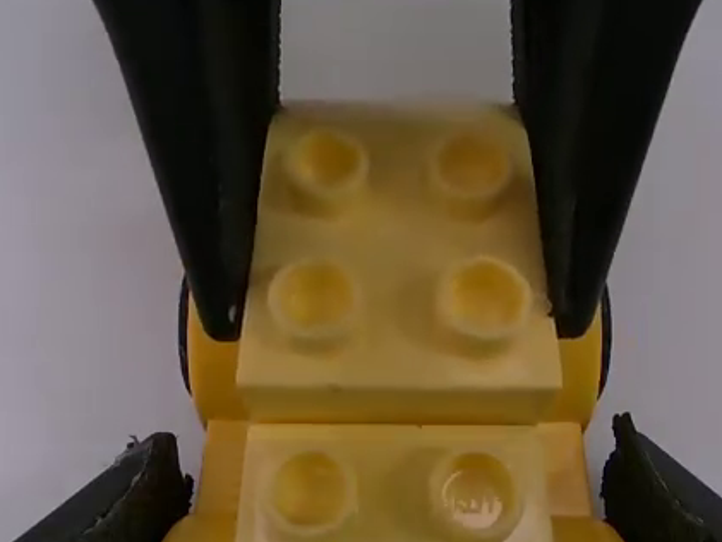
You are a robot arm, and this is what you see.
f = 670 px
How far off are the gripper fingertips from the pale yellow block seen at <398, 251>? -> 3.8 centimetres
